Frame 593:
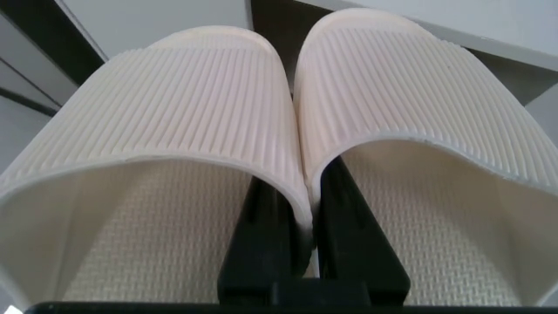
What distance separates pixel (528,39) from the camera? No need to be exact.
33cm.

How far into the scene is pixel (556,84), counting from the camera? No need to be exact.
37cm.

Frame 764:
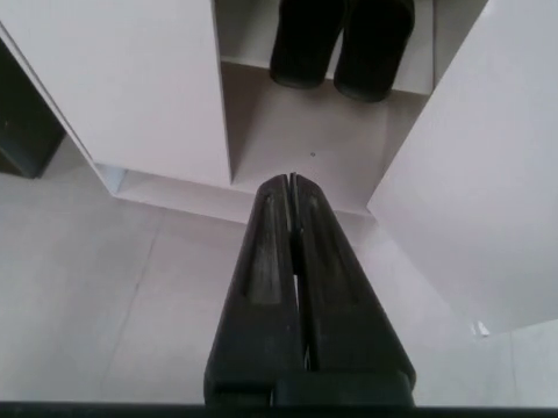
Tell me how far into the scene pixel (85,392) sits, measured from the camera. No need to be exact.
63cm.

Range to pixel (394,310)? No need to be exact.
69cm.

